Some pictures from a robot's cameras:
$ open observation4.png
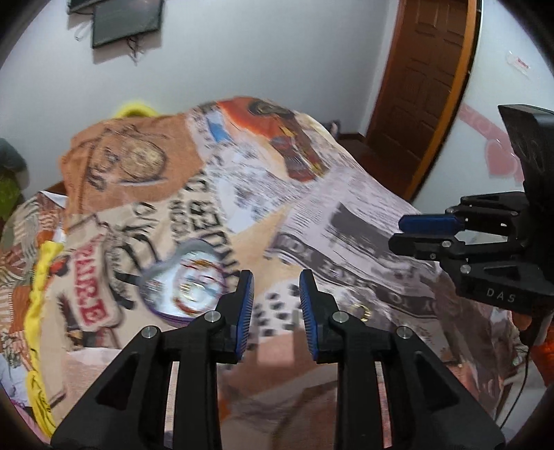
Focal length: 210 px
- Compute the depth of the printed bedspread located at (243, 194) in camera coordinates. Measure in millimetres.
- Around 326 millimeters.
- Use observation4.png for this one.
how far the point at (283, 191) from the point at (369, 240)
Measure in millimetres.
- Around 146 millimeters.
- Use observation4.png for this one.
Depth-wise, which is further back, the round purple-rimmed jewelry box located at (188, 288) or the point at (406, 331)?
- The round purple-rimmed jewelry box located at (188, 288).
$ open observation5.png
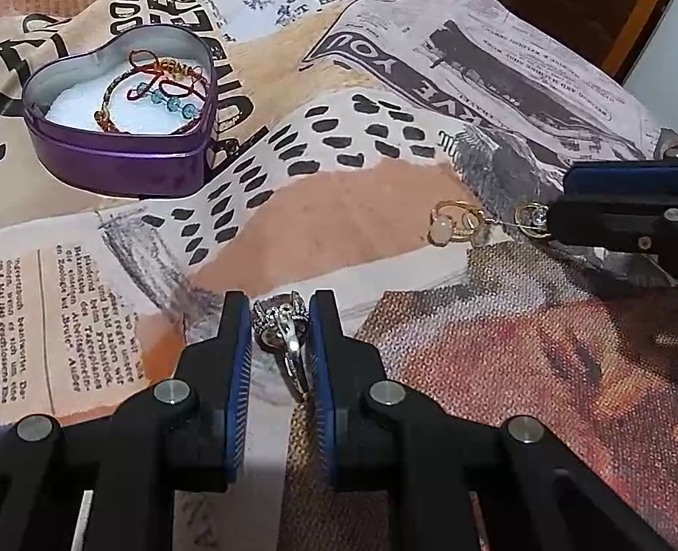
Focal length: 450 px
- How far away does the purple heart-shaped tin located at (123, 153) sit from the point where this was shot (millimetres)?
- Around 169 millimeters.
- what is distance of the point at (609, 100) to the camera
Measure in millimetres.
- Around 299 millimeters.
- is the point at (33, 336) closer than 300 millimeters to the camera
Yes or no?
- Yes.
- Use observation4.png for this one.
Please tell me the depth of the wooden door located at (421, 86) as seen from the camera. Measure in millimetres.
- Around 1191 millimeters.
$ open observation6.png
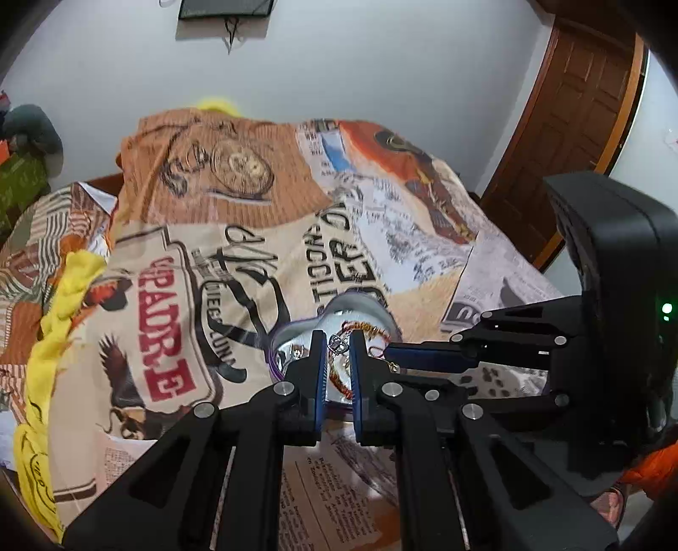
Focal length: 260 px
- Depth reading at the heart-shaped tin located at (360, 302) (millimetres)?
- Around 209 millimeters.
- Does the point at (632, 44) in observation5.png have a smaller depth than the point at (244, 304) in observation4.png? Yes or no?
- No.
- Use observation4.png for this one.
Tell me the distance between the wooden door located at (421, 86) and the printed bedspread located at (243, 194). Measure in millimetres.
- Around 1877 millimeters.
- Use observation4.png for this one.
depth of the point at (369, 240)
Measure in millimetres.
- Around 272 millimeters.
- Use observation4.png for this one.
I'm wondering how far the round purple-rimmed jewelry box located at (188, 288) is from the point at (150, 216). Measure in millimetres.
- Around 192 millimeters.
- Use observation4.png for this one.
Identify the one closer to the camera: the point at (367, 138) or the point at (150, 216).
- The point at (150, 216).
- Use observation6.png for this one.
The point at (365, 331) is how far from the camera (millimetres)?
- Around 200 millimeters.
